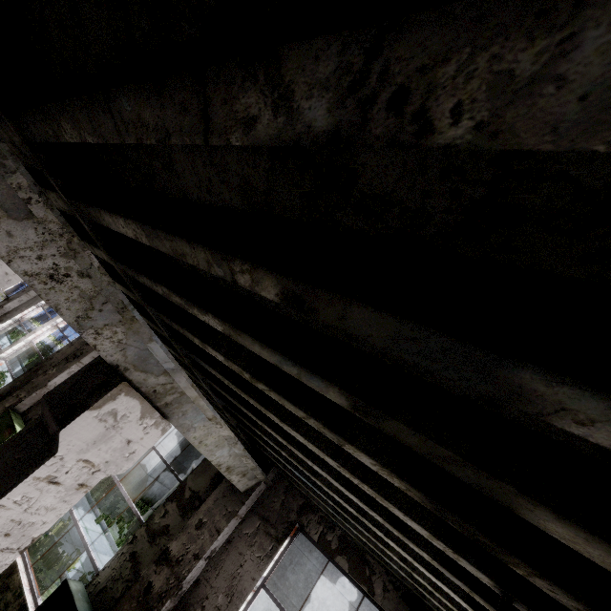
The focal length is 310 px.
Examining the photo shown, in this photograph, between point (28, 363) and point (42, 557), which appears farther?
point (28, 363)

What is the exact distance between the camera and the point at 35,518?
2365mm

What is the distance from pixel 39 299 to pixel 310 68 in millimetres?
14546

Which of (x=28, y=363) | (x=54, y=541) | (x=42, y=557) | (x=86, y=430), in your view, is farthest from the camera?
(x=28, y=363)

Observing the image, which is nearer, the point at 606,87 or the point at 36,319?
the point at 606,87

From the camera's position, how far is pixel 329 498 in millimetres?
3242

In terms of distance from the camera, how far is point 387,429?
1.16 m

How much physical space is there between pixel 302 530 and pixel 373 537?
80.5 inches

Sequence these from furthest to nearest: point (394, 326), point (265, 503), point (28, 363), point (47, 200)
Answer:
point (28, 363)
point (265, 503)
point (47, 200)
point (394, 326)

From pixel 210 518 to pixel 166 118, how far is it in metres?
5.33

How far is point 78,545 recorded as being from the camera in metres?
8.98

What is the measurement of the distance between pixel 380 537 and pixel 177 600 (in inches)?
126

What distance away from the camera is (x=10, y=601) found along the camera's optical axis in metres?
4.49

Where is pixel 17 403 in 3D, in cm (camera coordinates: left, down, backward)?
(674, 229, -716)

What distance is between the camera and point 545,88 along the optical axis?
33 centimetres

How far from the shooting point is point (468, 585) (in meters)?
1.84

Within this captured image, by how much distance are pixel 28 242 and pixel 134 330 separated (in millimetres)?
908

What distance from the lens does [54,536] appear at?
8.12 metres

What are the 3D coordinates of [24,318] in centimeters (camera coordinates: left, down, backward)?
(1002, 46, -1088)

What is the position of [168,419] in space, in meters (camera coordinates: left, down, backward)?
(1.43, 1.19, -3.19)

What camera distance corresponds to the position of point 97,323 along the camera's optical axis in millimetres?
2332

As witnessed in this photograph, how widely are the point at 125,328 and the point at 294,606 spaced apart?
13927 millimetres

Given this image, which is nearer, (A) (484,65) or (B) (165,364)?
(A) (484,65)
